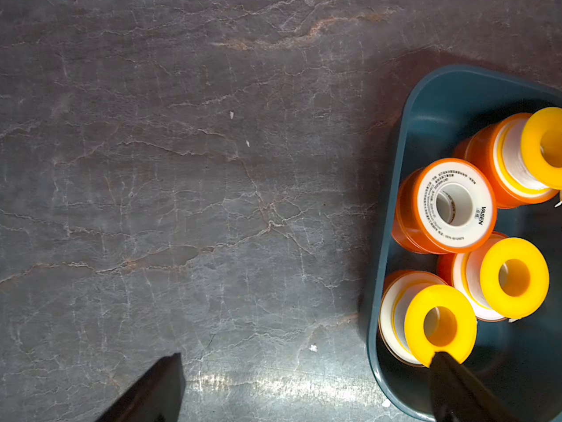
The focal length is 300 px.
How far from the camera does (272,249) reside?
10.67 inches

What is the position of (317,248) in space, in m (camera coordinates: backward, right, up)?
(-0.272, 0.034, -0.032)

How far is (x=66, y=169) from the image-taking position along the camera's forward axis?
0.273m

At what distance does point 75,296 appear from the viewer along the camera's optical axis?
0.267 meters

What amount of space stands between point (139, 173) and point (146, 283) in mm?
90

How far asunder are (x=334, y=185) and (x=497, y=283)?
15.0 cm

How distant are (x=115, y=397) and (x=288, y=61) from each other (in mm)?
313

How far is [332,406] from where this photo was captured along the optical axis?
0.263m

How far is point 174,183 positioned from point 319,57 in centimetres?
17.6

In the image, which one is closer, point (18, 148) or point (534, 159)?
point (534, 159)

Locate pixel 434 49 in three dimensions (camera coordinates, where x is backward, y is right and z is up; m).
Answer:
(-0.284, 0.157, 0.153)

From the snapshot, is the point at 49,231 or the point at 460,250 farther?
the point at 49,231

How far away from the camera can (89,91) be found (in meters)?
0.278

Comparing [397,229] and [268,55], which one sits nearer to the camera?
[397,229]

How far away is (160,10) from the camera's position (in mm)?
283

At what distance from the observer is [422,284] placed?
0.231 meters

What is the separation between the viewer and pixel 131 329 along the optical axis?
26.6 centimetres

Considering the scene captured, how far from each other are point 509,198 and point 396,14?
19.9cm

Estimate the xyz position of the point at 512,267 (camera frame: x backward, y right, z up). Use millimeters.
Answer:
(-229, 189, -43)

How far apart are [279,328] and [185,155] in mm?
167

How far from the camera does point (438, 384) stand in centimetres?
8.7
